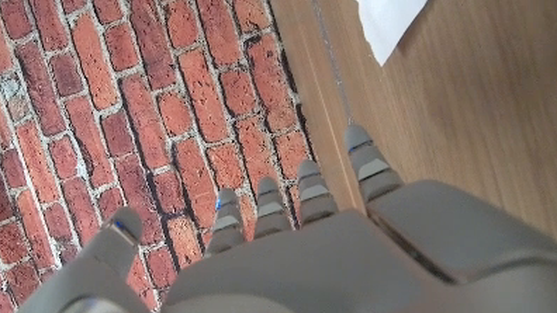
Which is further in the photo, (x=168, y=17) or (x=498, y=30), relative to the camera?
(x=168, y=17)

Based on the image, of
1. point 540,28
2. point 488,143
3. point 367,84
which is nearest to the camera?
point 540,28

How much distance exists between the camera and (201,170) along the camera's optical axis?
2.062 feet

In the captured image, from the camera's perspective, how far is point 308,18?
1.330 feet

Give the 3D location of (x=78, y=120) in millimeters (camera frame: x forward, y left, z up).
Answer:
(602, 427, 72)

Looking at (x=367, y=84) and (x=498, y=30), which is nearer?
(x=498, y=30)

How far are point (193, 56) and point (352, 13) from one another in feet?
1.333

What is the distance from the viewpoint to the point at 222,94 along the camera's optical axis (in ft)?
2.029

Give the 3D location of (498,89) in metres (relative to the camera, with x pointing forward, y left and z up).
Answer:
(0.162, -0.096, 0.028)

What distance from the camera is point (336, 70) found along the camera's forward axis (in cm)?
36.8

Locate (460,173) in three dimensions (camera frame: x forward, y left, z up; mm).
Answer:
(213, -107, -10)

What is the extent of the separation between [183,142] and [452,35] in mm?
526

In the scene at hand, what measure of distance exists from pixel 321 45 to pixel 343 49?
0.223ft

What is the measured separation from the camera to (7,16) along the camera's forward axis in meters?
0.574

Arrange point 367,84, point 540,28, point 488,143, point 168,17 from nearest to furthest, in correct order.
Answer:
1. point 540,28
2. point 488,143
3. point 367,84
4. point 168,17

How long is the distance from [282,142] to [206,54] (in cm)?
22.2

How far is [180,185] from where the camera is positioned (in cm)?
62.8

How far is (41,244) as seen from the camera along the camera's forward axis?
627 millimetres

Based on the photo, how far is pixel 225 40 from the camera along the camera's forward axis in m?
0.610

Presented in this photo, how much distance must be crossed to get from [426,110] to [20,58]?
2.480 ft

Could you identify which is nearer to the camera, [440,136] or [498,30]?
[498,30]

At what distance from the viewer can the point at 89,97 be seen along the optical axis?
599 mm

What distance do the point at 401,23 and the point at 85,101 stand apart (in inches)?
24.62
